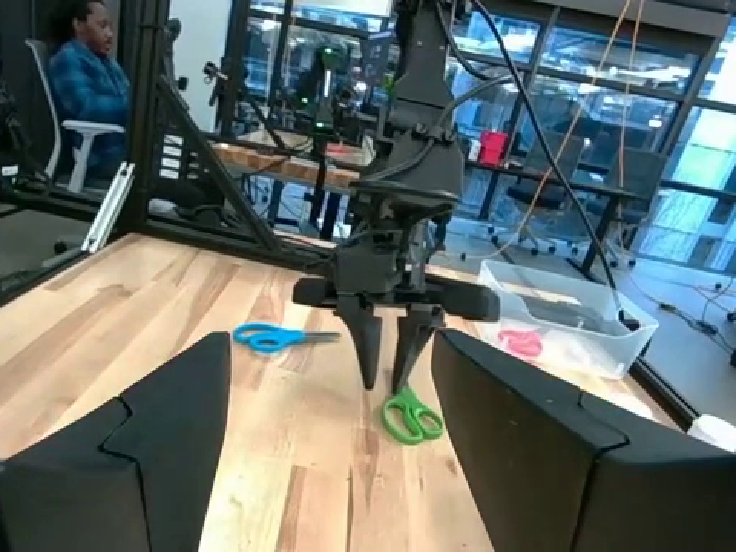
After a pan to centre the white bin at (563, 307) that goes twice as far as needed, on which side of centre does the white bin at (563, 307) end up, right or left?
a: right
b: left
b

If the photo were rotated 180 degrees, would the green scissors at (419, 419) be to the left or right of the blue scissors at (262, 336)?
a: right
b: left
b

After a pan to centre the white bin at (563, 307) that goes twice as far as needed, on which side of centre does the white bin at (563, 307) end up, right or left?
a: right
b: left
b

